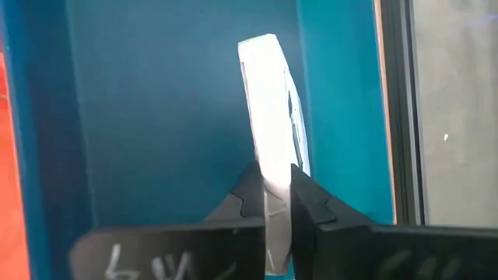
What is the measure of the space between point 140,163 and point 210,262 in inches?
5.73

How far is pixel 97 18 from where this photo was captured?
15.7cm

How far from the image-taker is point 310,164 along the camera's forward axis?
223 mm

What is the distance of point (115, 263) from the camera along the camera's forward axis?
3.5cm

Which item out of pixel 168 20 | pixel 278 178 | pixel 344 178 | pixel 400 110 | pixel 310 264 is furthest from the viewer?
pixel 400 110

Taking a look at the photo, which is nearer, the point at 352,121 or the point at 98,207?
the point at 98,207

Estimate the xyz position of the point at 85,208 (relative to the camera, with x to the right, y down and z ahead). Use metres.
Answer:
(-0.096, 0.041, 0.149)

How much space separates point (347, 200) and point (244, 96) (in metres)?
0.12

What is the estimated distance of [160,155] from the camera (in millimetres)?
171

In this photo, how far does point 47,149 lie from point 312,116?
18.3 cm

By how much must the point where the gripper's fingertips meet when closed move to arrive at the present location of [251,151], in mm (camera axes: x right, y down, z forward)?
(-8, -10, 88)

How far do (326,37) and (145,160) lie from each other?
16.1 centimetres

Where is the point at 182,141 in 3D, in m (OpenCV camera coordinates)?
(-0.046, 0.002, 0.177)

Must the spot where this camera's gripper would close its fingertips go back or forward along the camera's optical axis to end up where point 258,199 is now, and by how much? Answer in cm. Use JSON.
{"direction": "back", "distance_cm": 3.5}

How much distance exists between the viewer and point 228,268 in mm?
36

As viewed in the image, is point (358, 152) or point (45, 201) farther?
point (358, 152)

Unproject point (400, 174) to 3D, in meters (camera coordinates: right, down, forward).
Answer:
(0.153, 0.035, 0.251)

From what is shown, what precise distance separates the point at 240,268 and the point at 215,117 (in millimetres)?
156

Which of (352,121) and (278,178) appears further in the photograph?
(352,121)

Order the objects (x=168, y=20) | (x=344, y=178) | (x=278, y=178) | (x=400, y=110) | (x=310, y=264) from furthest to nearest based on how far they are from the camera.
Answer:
(x=400, y=110) > (x=344, y=178) > (x=168, y=20) > (x=278, y=178) > (x=310, y=264)

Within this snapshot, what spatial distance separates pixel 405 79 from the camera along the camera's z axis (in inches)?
9.71

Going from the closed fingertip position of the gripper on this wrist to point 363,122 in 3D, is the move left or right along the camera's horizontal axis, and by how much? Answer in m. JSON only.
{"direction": "right", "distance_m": 0.070}

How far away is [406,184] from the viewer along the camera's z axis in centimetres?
24.9

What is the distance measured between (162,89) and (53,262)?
112 mm

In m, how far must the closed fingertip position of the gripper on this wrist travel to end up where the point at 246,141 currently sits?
0.09

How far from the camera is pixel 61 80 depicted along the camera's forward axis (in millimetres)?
142

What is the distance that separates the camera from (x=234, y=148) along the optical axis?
0.19 meters
